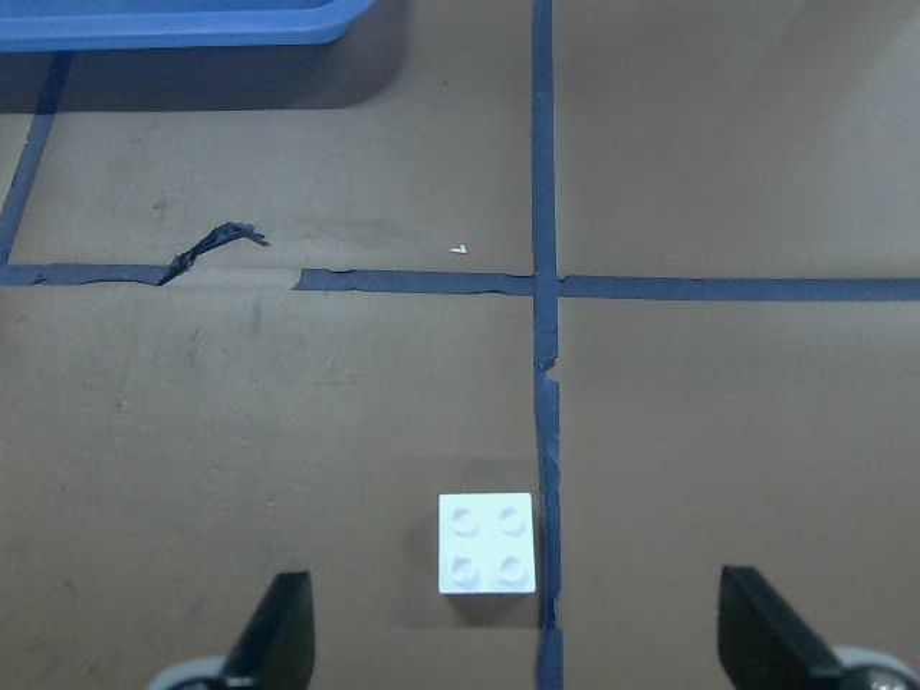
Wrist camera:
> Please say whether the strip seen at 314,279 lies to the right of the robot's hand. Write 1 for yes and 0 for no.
0
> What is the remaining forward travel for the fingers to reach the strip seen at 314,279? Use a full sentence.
Measured along the approach axis, the fingertips are short of the strip seen at 314,279 by 12.7 cm.
